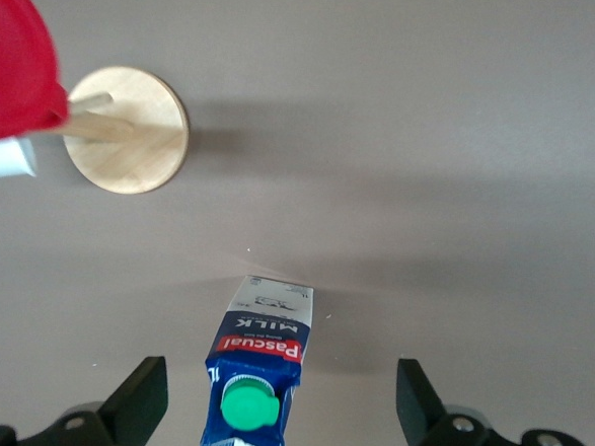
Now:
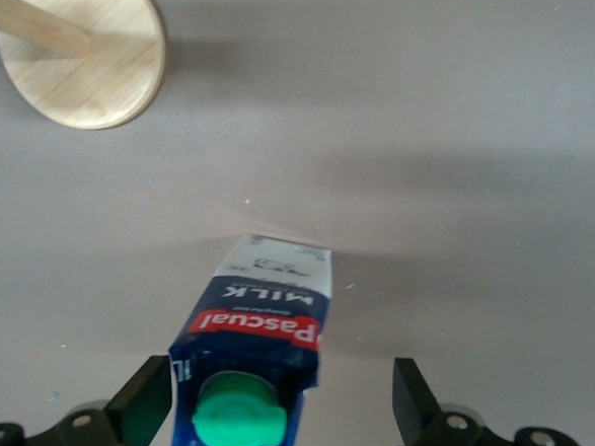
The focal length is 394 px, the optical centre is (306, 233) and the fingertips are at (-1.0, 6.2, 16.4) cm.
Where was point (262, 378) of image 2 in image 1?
[264, 380]
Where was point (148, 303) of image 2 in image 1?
[167, 329]
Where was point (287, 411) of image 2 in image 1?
[280, 400]
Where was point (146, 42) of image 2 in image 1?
[175, 131]
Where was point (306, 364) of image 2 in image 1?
[292, 372]
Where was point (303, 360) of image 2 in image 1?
[290, 369]
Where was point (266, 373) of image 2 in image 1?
[266, 377]
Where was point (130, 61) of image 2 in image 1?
[162, 145]
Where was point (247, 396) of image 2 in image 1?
[254, 391]
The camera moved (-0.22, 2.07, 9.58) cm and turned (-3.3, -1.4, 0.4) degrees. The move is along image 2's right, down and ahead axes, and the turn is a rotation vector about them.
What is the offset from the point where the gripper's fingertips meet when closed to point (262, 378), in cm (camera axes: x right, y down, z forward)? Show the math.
In image 1: (264, 380)
Lens distortion: small
Without the rotation = (264, 380) rotated by (3.3, 1.4, -0.4) degrees = (275, 355)
Shift in y = 355 − 378 = -23 px
Pixels from centre = 355 − 233 = 122 px
Depth = (focal length × move down − pixels from centre × move ahead) / shift = (394 × 2.07 − 122 × 9.58) / (-23) = (815.58 − 1168.76) / (-23) = -353.18 / (-23) = 15.4 cm
Right of the camera = (x − centre x) × depth / focal length = (262 − 306) × 15.4 / 394 = -1.7 cm
Down from the camera = (y − centre y) × depth / focal length = (378 − 233) × 15.4 / 394 = 5.7 cm
From the fingertips = (right, down, depth) − fingertips = (-1.7, 5.7, 15.4) − (-1.0, 6.2, 16.4) = (-0.7, -0.5, -1.0) cm
Would closing now pinch that exact spot? yes
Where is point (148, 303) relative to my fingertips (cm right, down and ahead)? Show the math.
In image 1: (167, 329)
Lens distortion: small
Without the rotation = (167, 329) rotated by (3.3, 1.4, -0.4) degrees = (180, 305)
Shift in x = 180 − 148 = 32 px
Pixels from centre = 180 − 306 = -126 px
Depth = (focal length × move right − pixels from centre × move ahead) / shift = (394 × (-0.22) − (-126) × 9.58) / 32 = (-86.68 − (-1207.08)) / 32 = 1120.4 / 32 = 35.0 cm
Right of the camera = (x − centre x) × depth / focal length = (148 − 306) × 35.0 / 394 = -14.0 cm
Down from the camera = (y − centre y) × depth / focal length = (303 − 233) × 35.0 / 394 = 6.2 cm
From the fingertips = (right, down, depth) − fingertips = (-14.0, 6.2, 35.0) − (-1.0, 6.2, 16.4) = (-13.0, 0.0, 18.6) cm
Would closing now pinch that exact spot? no
